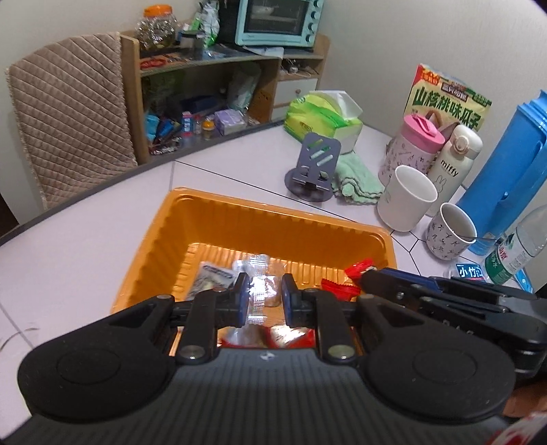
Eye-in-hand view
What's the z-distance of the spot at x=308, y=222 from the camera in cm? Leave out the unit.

29.4

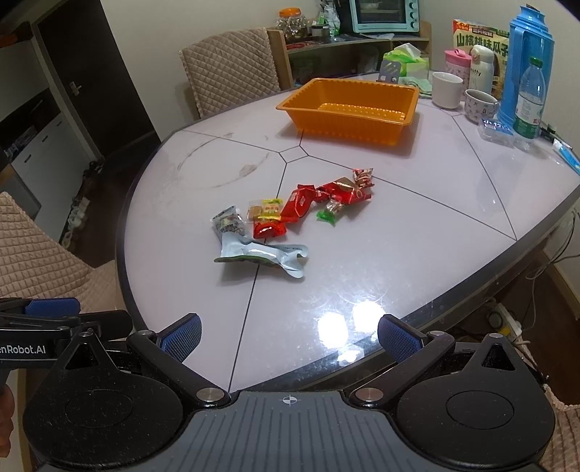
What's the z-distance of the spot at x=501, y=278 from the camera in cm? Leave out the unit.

28.4

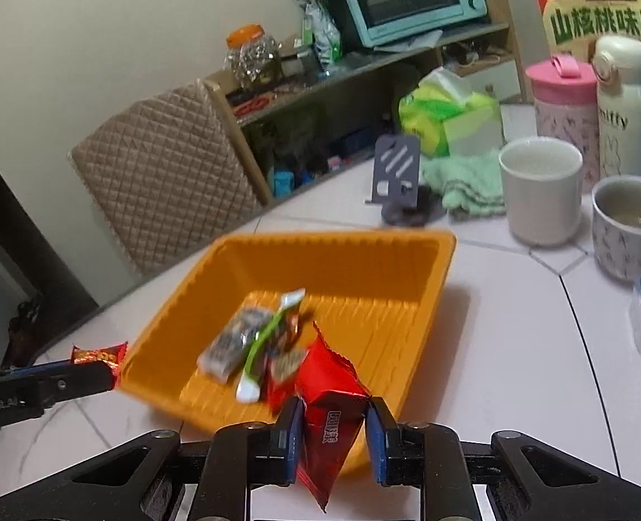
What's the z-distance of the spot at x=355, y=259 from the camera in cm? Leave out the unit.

39.2

